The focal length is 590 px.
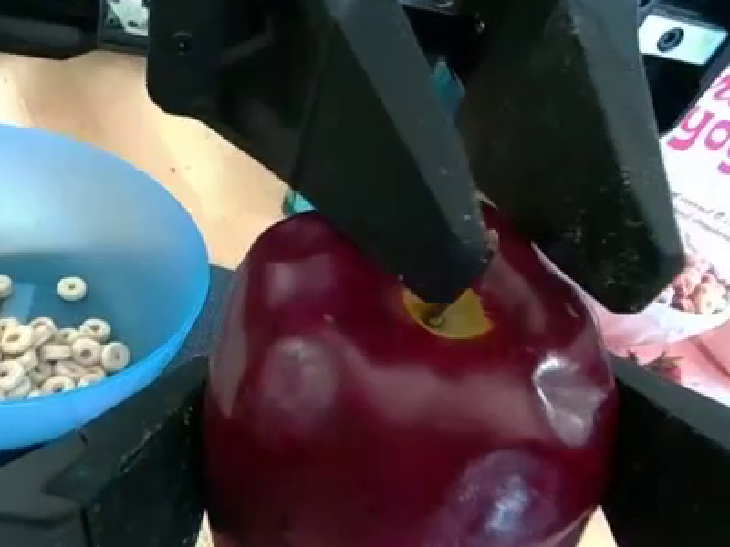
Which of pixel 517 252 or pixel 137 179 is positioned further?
pixel 137 179

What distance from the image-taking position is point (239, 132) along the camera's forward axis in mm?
105

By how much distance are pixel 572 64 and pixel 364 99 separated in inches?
1.49

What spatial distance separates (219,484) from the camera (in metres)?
0.079

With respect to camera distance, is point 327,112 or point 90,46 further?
point 90,46

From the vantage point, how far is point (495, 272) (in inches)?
3.19

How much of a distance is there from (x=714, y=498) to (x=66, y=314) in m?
0.302

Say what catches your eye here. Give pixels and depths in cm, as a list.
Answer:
- small red apple (413, 407): 6.9 cm

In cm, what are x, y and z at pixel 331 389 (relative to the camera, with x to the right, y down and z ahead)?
(-0.4, 1.4, 7.0)

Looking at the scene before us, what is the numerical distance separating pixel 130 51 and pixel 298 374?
59.4 centimetres

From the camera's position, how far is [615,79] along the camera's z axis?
87 millimetres

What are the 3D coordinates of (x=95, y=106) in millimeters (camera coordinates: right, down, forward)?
(-222, -138, 473)

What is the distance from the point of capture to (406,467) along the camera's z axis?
0.068 meters

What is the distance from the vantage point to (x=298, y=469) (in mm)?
71

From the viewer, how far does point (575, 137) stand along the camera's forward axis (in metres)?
0.088

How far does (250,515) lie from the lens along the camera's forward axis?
2.96 inches

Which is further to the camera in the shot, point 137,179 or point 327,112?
point 137,179

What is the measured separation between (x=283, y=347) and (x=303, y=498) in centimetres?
1.8
